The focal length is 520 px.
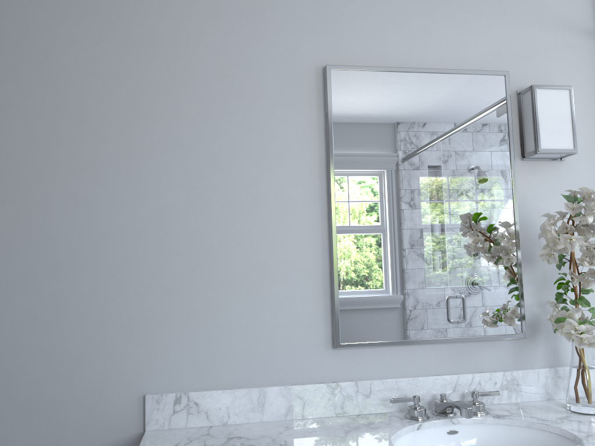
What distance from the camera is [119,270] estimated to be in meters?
1.66

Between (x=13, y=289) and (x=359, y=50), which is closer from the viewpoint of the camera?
(x=13, y=289)

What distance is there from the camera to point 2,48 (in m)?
1.66

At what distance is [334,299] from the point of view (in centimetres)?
173

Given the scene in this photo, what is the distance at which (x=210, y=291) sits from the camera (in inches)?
66.8

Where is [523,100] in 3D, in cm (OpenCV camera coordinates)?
(84, -46, 192)

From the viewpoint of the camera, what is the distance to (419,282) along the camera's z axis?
1.78 metres

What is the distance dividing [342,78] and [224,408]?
118cm

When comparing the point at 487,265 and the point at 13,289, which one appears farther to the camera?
the point at 487,265

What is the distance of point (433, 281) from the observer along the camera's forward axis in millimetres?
1793

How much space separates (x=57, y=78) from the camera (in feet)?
5.52

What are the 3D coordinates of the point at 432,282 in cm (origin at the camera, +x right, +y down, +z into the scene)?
(47, 21, 179)

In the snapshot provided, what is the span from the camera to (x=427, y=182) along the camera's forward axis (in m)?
1.82

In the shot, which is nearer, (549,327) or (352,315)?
(352,315)

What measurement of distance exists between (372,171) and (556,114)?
27.8 inches

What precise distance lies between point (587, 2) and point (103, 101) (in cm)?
187

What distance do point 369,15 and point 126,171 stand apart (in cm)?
103

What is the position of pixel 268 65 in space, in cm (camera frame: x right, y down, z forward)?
(-10, -55, 180)

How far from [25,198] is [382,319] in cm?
123

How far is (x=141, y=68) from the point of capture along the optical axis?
5.67 feet

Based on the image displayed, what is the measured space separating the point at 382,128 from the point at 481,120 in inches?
15.0
